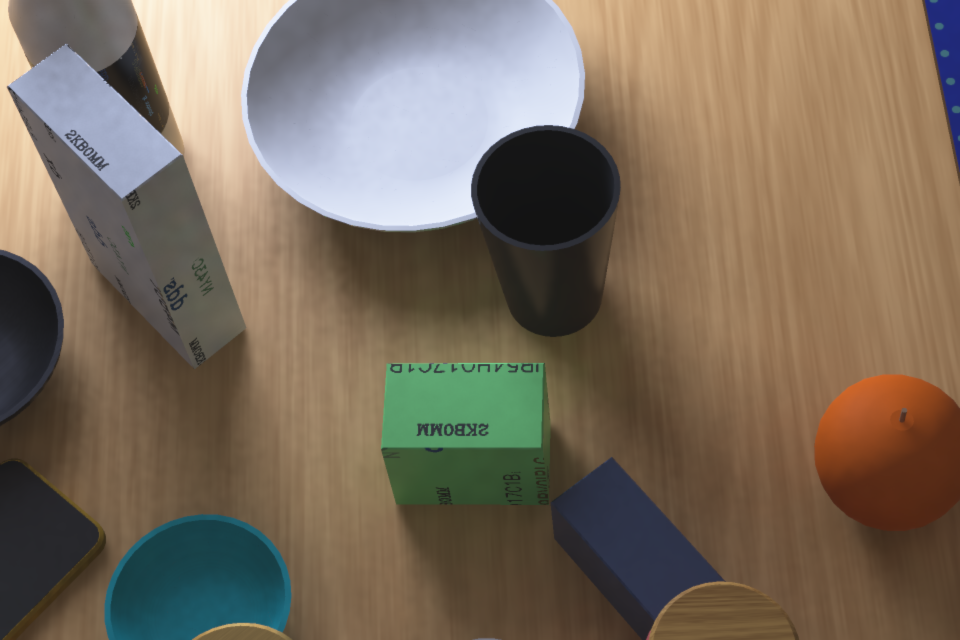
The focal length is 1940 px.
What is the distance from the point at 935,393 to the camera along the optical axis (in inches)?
35.83

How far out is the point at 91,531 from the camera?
966 millimetres

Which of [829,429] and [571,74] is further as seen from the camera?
[571,74]

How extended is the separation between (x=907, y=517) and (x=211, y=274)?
358 millimetres

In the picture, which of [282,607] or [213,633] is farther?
[282,607]

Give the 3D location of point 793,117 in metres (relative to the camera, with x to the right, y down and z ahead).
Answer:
(0.172, -0.111, 1.066)

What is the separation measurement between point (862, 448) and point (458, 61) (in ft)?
1.127

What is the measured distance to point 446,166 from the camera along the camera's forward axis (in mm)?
1063

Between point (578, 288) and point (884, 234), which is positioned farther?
point (884, 234)

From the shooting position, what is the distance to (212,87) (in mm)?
1107

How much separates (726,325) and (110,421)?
32.3 cm

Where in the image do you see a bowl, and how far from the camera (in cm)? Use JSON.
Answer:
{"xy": [403, 100], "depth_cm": 108.7}

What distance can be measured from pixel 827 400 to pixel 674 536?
0.131 meters

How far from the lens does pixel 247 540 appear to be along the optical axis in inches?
37.39

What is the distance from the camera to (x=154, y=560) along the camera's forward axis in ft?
3.125

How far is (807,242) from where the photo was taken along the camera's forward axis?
102.7 cm

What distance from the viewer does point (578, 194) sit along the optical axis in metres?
0.982

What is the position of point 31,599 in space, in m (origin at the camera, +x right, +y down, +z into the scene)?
(-0.220, 0.137, 0.951)
